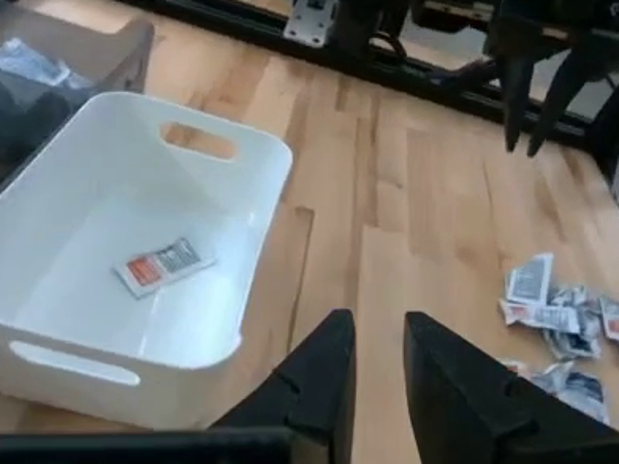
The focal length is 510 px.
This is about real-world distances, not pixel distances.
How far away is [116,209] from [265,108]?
0.728 feet

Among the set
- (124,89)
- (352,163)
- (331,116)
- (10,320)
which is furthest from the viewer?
(331,116)

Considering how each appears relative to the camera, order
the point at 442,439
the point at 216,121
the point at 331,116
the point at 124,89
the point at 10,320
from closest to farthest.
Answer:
the point at 442,439, the point at 10,320, the point at 216,121, the point at 124,89, the point at 331,116

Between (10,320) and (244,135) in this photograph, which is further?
(244,135)

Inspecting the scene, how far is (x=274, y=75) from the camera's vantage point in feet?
1.981

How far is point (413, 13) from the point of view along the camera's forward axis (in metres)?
0.343

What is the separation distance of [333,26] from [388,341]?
44.3 centimetres

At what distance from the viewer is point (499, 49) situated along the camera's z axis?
315mm

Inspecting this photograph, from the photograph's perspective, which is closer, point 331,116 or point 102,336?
point 102,336

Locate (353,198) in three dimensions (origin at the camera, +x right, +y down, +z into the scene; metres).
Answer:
(0.041, -0.031, 0.475)

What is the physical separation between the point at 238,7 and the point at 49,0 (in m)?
0.218

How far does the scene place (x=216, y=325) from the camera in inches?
13.18

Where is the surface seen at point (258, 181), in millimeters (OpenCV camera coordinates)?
(-37, -37, 380)

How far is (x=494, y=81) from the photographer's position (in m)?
0.706

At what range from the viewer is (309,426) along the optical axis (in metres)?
0.060

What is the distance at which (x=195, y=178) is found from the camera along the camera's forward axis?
0.391 m

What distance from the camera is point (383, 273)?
0.414 meters

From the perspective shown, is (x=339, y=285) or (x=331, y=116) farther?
(x=331, y=116)

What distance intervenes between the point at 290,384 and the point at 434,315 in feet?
1.116

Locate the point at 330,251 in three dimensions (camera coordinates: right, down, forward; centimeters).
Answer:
(1.7, 1.6, 41.7)

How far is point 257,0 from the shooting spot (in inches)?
28.41

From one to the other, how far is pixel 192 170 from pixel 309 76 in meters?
0.292

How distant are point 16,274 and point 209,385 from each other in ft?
0.449
